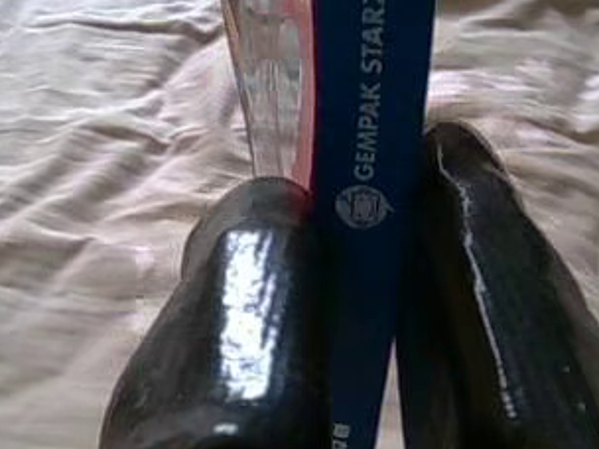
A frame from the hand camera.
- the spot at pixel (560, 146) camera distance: 0.506 metres.
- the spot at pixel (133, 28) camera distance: 0.619 metres.
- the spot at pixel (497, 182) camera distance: 0.078 metres.
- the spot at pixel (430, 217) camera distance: 0.076 metres.
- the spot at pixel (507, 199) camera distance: 0.076 metres.
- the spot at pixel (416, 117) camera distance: 0.075 metres.
